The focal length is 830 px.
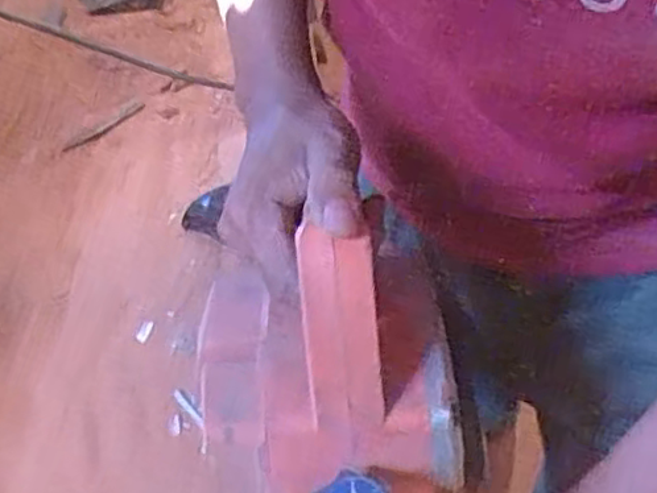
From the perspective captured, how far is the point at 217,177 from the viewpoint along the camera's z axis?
897 mm

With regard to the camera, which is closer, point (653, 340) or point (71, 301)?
point (653, 340)

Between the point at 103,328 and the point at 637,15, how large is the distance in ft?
1.983

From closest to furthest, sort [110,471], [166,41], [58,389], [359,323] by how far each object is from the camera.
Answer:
1. [359,323]
2. [110,471]
3. [58,389]
4. [166,41]

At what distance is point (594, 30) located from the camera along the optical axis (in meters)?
0.279

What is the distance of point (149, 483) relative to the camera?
632 mm

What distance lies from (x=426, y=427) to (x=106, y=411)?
394 mm

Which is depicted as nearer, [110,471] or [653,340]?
[653,340]

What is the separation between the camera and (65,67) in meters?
1.048

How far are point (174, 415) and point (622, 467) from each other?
13.97 inches

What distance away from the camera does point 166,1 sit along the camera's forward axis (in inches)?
45.96

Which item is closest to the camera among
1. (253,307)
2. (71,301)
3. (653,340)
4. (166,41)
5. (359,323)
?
(359,323)

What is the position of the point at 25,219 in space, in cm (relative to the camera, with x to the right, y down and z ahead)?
(-33.3, -3.0, 88.6)

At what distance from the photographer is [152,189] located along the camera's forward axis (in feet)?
2.939

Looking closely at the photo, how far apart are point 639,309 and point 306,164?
25.4cm

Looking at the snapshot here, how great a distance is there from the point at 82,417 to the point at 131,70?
0.507 metres

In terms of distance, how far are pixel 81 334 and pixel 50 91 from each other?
0.399m

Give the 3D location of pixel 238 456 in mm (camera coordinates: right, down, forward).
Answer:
(-69, 161, 626)

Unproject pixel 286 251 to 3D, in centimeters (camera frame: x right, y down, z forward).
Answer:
(-2.0, 0.2, 38.9)

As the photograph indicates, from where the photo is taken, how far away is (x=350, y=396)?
37.6cm

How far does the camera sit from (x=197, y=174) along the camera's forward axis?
2.953ft

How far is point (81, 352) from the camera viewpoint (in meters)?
0.747

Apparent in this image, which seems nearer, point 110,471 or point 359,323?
point 359,323
